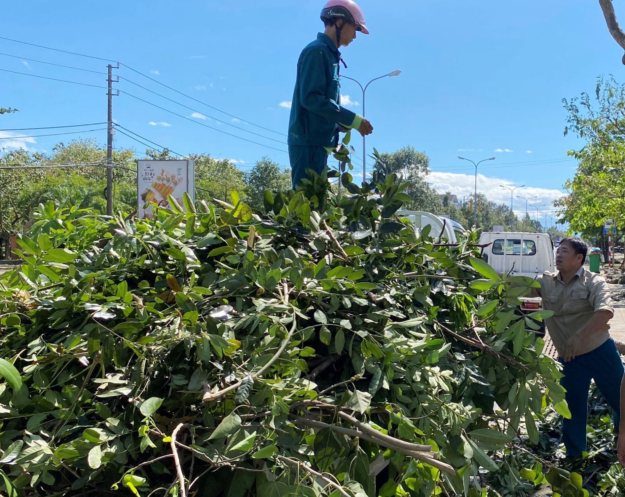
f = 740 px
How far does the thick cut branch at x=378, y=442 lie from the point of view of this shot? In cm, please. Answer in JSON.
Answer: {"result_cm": 413}
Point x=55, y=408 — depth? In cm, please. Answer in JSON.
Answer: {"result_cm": 412}
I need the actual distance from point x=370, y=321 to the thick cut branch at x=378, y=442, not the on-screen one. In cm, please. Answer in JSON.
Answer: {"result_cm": 69}
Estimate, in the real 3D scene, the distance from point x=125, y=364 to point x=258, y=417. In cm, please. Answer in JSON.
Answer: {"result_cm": 81}
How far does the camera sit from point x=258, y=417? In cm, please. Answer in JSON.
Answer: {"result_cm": 409}
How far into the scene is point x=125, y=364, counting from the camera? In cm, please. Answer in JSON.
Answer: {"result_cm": 419}
